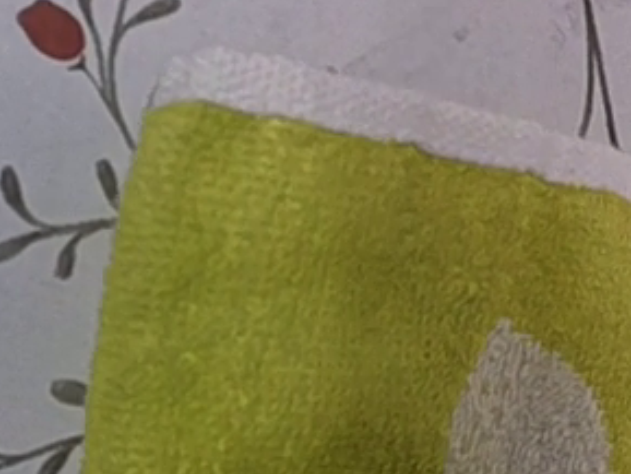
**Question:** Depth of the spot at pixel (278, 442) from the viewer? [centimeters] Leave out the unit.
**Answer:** 9.0

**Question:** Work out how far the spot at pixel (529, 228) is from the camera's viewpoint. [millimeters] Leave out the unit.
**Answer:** 102

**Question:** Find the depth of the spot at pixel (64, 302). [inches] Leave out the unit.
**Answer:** 3.6

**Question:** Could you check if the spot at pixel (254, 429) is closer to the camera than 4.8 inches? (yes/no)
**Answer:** yes

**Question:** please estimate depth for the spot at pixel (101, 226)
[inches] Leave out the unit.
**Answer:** 3.7

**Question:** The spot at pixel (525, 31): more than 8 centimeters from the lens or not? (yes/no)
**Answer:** yes

